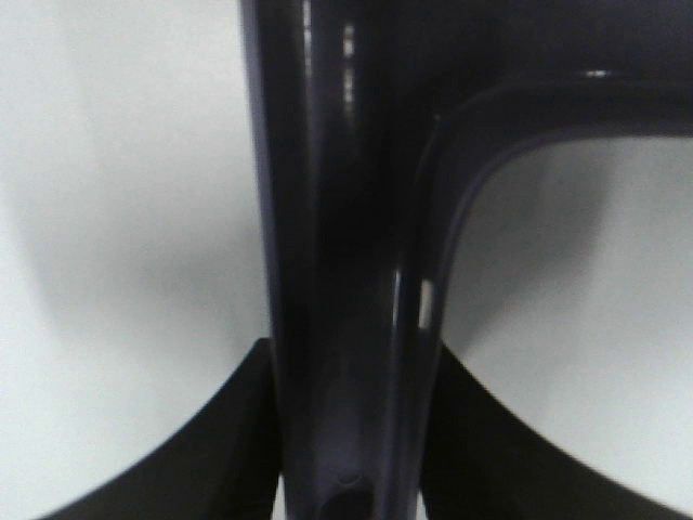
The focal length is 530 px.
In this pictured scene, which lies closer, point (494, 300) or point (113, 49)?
point (113, 49)

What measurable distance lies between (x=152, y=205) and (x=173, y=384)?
47mm

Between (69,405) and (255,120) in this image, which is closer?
(255,120)

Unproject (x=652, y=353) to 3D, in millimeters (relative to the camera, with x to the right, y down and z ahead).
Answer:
(67, 26, 118)

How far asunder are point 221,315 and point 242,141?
0.133ft

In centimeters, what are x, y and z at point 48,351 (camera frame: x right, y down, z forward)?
(-6.8, 2.6, 12.3)

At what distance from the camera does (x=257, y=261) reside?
0.11 meters

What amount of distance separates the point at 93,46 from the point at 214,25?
21 millimetres

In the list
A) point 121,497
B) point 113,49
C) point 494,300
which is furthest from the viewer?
point 494,300

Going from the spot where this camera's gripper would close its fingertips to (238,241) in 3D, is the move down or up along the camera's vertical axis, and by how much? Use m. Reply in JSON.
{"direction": "up", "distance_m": 0.031}

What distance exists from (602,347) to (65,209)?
0.12 metres

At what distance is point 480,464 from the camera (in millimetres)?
72

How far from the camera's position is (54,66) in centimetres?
9.3

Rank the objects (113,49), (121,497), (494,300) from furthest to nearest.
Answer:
(494,300)
(113,49)
(121,497)

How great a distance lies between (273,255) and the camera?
10.8 centimetres

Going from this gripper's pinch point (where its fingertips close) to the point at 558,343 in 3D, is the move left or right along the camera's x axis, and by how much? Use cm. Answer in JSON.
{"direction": "right", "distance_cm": 4.7}

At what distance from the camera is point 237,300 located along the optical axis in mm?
115

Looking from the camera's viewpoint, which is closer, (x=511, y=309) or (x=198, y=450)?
(x=198, y=450)

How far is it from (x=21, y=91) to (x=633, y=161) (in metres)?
0.11

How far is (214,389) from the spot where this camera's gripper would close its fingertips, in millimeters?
32

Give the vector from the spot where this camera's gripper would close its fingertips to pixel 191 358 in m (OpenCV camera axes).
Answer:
(-0.035, -0.004, 0.002)

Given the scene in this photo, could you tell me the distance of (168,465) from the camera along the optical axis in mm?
71

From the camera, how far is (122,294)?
0.378 feet

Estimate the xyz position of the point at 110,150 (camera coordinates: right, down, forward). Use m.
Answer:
(-0.043, -0.016, 0.100)

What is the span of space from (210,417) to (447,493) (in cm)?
4.1

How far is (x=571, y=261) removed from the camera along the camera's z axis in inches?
4.26

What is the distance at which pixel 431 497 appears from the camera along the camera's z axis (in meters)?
0.10
